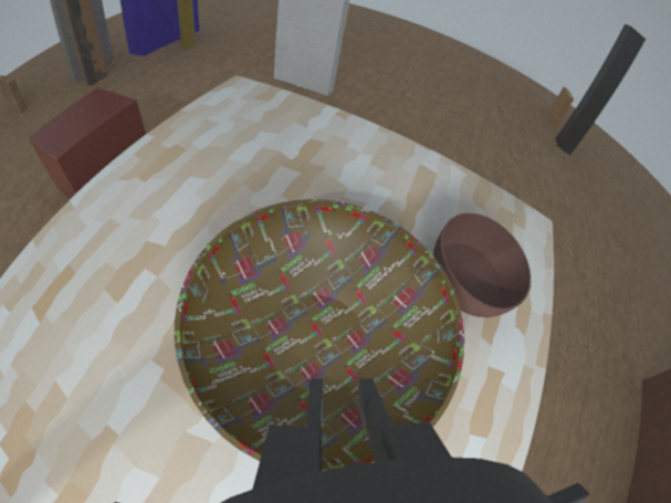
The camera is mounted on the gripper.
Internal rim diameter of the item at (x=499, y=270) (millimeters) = 132
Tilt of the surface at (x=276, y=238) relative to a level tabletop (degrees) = 49
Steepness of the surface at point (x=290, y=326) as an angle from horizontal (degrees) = 0
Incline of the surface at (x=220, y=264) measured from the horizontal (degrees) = 57
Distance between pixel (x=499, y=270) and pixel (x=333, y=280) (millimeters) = 240
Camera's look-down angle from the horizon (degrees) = 56
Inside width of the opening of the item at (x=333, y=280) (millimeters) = 246
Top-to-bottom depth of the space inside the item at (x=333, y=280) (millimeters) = 72
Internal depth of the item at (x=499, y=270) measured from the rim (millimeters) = 49
